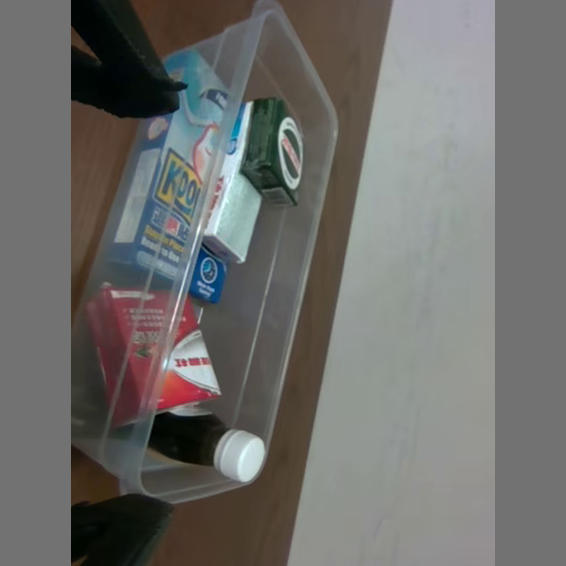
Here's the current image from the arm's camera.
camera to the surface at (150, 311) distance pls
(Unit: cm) 21.3 cm
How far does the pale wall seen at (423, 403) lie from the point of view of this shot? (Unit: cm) 52.5 cm
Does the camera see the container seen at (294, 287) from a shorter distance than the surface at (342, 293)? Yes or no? yes
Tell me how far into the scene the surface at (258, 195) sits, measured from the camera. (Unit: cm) 32.7 cm
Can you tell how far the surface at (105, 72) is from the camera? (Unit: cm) 8.4 cm
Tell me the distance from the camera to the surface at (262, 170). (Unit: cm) 29.8 cm
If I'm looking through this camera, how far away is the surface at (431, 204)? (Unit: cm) 59.8 cm
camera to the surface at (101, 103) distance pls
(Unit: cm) 9.2 cm
